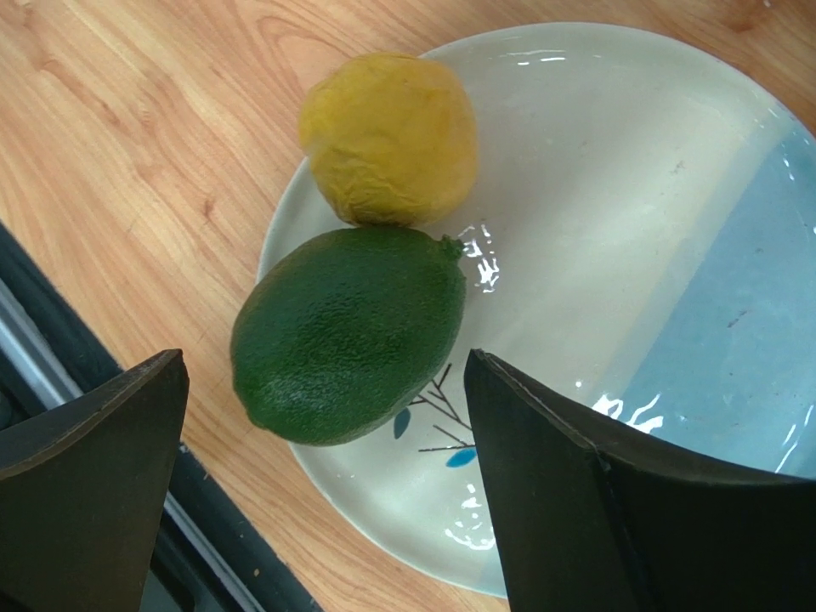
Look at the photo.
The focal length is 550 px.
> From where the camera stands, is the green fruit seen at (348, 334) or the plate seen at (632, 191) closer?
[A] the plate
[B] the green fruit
B
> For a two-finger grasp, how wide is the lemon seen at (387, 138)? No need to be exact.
2 inches
